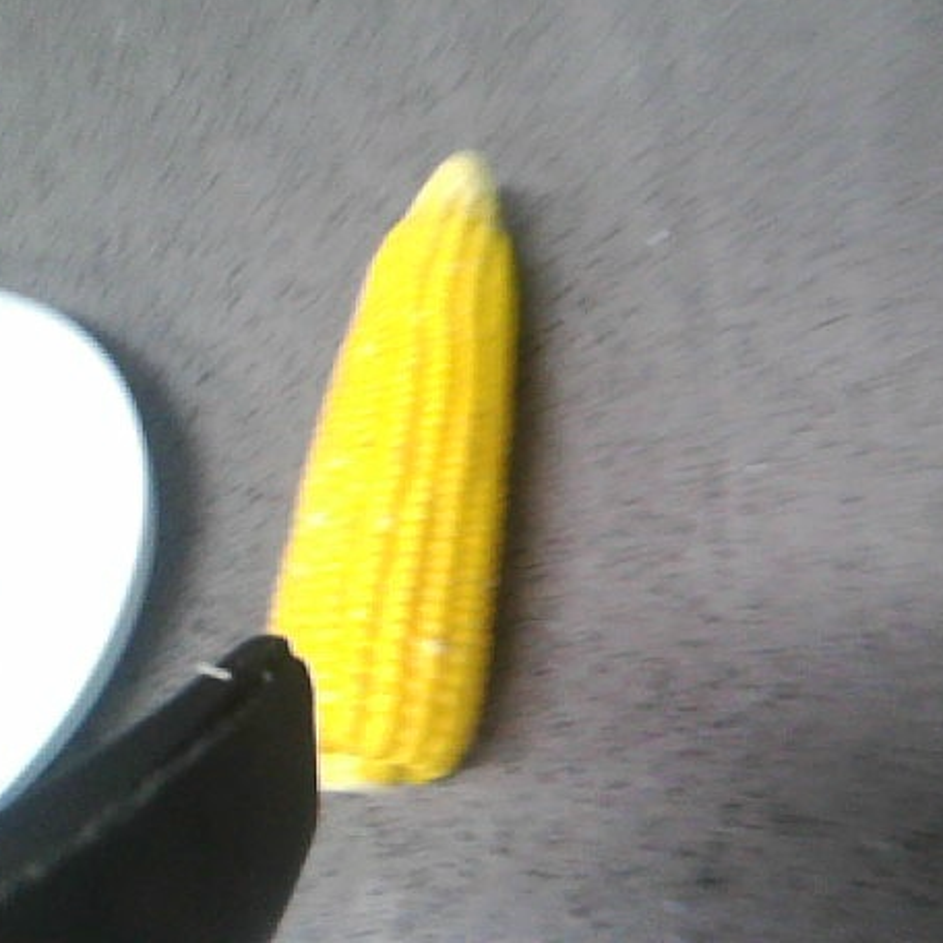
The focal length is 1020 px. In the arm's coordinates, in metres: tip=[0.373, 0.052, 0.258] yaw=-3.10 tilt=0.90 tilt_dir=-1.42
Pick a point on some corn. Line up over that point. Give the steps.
Corn: at (389, 565)
Going straight down, the gripper lands at: (739, 866)
Offset right in the image ≈ -0.071 m
Offset up in the image ≈ 0.059 m
Image right, in the arm's axes = (cos(yaw), sin(yaw)) = (cos(-3.10), sin(-3.10)) = (-0.999, -0.042)
Image up, in the arm's axes = (-sin(yaw), cos(yaw)) = (0.042, -0.999)
Move = offset right * image right + offset up * image up = -0.071 * (-0.999, -0.042) + 0.059 * (0.042, -0.999) = (0.073, -0.056) m
Target = tip + move = (0.373, 0.052) + (0.073, -0.056) = (0.446, -0.004) m
Distance to move = sqrt(0.073^2 + (-0.056)^2) = 0.092 m
Lined up already (within 0.02 m)? 0.092 >= 0.02, so no
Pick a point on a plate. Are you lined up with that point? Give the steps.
Plate: at (58, 451)
Going straight down, the gripper lands at: (739, 866)
Offset right in the image ≈ -0.190 m
Offset up in the image ≈ 0.117 m
Image right, in the arm's axes = (cos(yaw), sin(yaw)) = (cos(-3.10), sin(-3.10)) = (-0.999, -0.042)
Image up, in the arm's axes = (-sin(yaw), cos(yaw)) = (0.042, -0.999)
Move = offset right * image right + offset up * image up = -0.190 * (-0.999, -0.042) + 0.117 * (0.042, -0.999) = (0.195, -0.109) m
Target = tip + move = (0.373, 0.052) + (0.195, -0.109) = (0.568, -0.057) m
Distance to move = sqrt(0.195^2 + (-0.109)^2) = 0.223 m
Lined up (within 0.02 m)? 0.223 >= 0.02, so no
